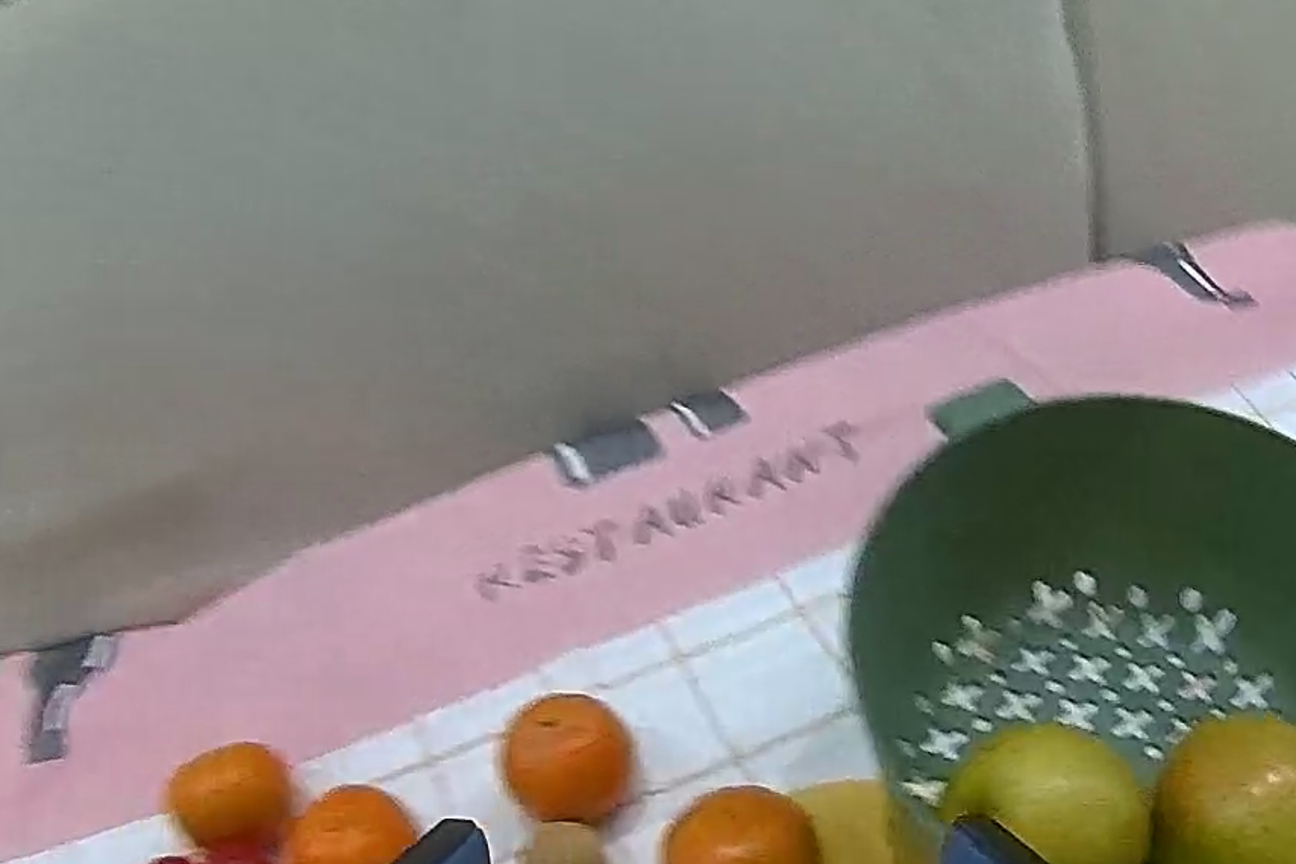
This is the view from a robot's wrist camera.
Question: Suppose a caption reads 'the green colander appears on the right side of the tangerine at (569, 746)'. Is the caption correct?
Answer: Yes

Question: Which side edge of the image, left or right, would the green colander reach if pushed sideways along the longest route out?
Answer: Left

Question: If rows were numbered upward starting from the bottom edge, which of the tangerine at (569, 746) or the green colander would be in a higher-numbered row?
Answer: The green colander

